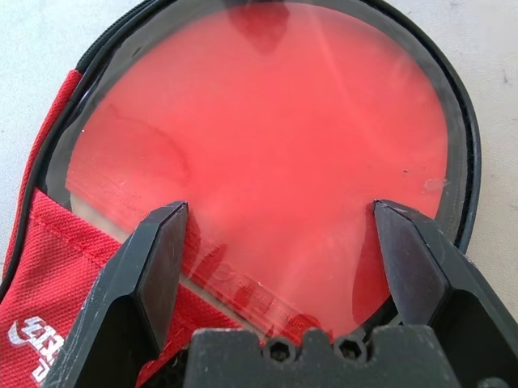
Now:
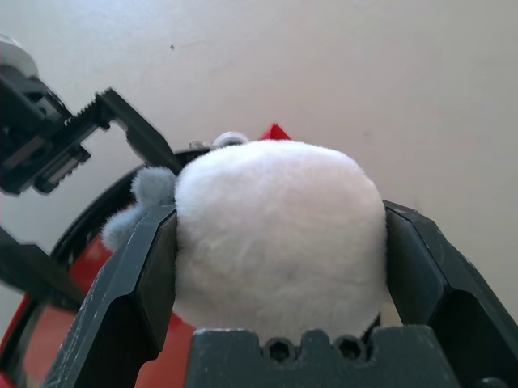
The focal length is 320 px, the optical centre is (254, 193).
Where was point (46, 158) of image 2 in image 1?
out of view
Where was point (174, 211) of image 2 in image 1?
on the gripper
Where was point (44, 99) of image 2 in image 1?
out of view
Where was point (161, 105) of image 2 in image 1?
out of view
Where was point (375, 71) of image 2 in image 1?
out of view
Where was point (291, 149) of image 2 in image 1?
out of view
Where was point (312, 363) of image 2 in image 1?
on the gripper
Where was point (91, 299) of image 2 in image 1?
on the gripper
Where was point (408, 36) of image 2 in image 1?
out of view
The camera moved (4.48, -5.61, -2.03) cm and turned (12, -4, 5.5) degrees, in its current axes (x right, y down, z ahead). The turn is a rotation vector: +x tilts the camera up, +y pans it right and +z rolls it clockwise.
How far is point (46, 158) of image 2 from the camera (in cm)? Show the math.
Same point in image 1: out of view, so can't triangulate
Estimated depth ≈ 16.2 cm
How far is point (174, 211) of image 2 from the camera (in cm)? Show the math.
Same point in image 1: it moves with the camera, so can't triangulate
Estimated depth ≈ 10.6 cm
